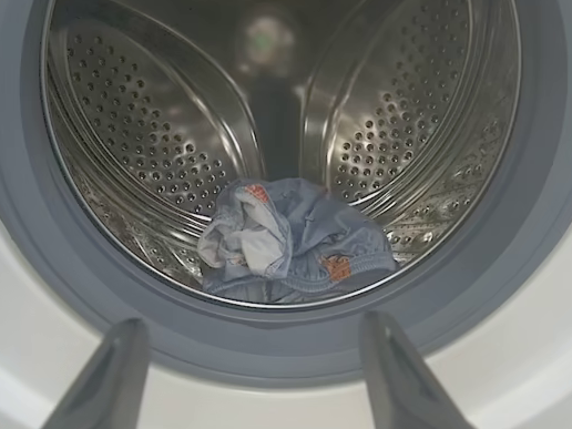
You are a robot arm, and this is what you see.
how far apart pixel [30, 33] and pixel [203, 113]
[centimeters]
Roughly 36.7cm.

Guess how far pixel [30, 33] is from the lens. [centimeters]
Roughly 25.5cm.

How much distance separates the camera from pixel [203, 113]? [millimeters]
Roughly 620mm.

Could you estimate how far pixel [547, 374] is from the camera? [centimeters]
Roughly 35.2cm.

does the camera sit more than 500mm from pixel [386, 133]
Yes.

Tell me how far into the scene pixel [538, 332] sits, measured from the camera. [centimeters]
Roughly 34.6cm.

